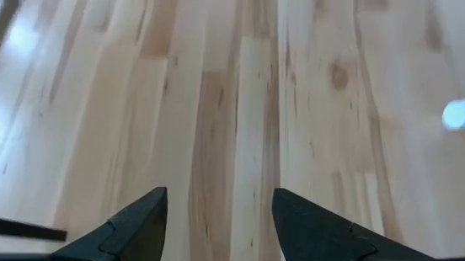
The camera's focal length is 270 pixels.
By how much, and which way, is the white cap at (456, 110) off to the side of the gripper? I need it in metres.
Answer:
It comes to 0.228 m right.
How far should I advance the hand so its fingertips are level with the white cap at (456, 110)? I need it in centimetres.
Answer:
Roughly 15.5 cm ahead of the tips.
